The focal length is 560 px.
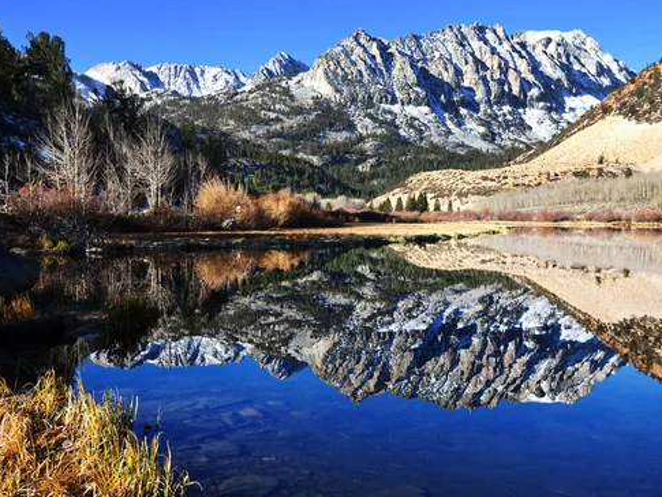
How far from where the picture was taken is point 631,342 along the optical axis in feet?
34.5

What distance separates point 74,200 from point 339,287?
65.5 ft

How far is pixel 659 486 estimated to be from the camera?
4.84 m

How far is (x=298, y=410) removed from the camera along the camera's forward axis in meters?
6.94

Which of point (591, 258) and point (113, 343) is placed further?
point (591, 258)

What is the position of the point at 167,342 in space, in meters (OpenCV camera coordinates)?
(-2.90, 1.66, 10.00)

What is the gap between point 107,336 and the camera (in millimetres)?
9957

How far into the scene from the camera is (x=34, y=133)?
55.8 meters

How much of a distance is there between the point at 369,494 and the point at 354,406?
2359 millimetres

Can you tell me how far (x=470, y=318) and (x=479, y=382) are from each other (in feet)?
15.2

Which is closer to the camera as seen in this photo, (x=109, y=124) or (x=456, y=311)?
(x=456, y=311)

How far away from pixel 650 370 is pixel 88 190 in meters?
38.1

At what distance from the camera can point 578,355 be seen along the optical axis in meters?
9.42

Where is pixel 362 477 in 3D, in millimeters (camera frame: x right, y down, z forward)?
(279, 2033, 4980)

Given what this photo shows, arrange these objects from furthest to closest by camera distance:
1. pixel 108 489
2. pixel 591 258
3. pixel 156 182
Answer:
1. pixel 156 182
2. pixel 591 258
3. pixel 108 489

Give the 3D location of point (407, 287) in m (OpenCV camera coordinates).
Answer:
(2.34, 1.19, 17.21)

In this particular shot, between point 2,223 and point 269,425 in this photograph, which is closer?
point 269,425

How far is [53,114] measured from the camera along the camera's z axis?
2291 inches

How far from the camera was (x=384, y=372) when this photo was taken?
842cm

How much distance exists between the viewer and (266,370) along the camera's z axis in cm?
879

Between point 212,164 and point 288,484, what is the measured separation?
76.9 m

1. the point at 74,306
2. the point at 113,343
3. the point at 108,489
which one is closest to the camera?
the point at 108,489

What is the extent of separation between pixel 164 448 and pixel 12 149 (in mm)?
53201
